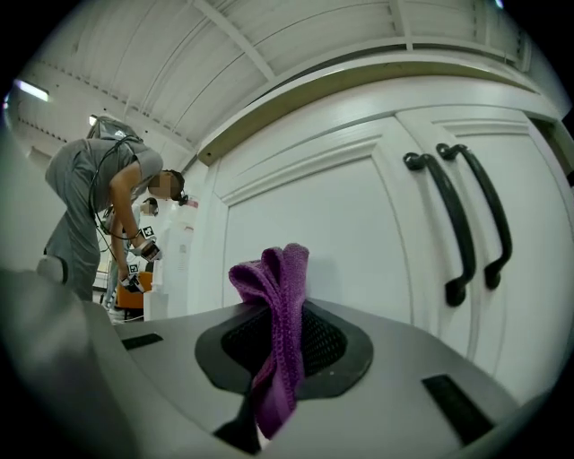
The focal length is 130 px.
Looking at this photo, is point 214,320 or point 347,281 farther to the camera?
point 347,281

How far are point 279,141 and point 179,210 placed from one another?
1.116 meters

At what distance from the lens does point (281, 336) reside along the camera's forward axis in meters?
0.076

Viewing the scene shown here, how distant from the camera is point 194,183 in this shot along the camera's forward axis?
1.015 m

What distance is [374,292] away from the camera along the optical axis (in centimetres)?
8.2

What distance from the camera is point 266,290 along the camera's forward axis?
8.6 cm

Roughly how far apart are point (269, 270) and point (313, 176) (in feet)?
0.331

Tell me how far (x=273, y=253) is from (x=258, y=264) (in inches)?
0.55

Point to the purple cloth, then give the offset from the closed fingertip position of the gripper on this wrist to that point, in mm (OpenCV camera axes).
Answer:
(273, 296), offset (-2, -8, -21)

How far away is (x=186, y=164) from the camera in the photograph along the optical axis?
223.2 centimetres

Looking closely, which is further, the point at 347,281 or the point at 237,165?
the point at 237,165

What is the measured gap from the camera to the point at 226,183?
0.205 m

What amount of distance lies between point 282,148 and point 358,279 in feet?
0.564

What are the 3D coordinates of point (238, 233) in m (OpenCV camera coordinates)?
(-0.062, 0.005, 0.164)

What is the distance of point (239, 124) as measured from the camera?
0.194m

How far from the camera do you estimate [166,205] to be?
274.2 centimetres

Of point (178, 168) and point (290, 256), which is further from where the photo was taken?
point (178, 168)

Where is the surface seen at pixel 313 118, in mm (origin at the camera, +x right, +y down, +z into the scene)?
(34, -150, 152)
